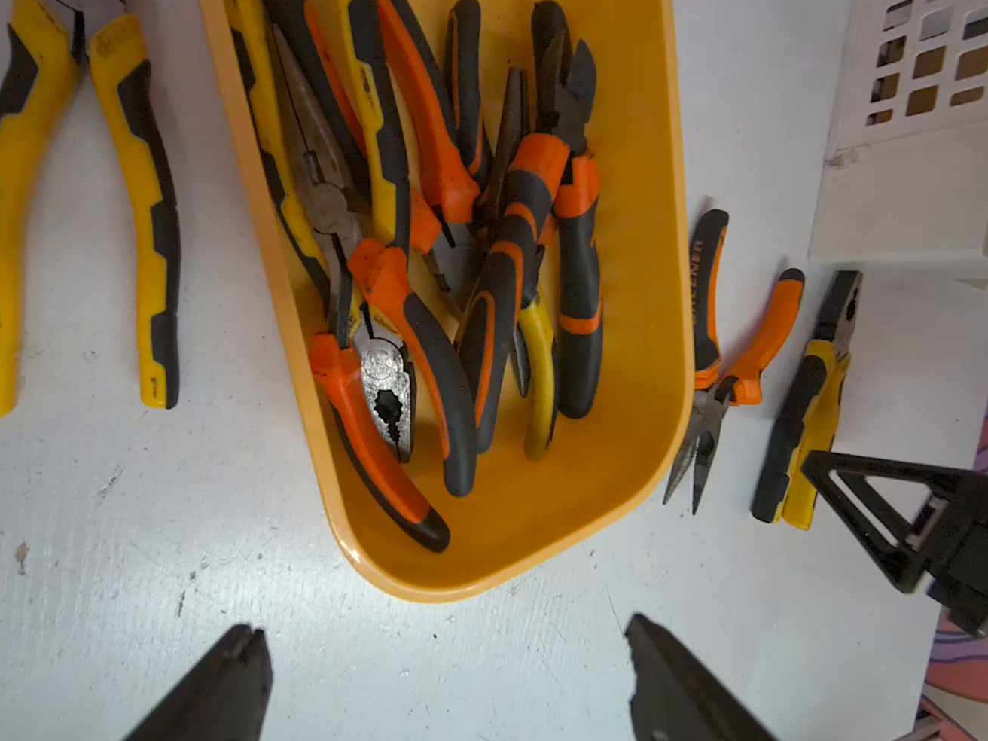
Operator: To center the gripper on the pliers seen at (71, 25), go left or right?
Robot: Left.
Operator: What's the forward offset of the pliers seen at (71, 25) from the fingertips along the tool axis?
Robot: Approximately 11.8 centimetres.
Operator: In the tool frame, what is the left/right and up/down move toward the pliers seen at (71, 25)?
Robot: 11.2 centimetres left, 10.6 centimetres up.
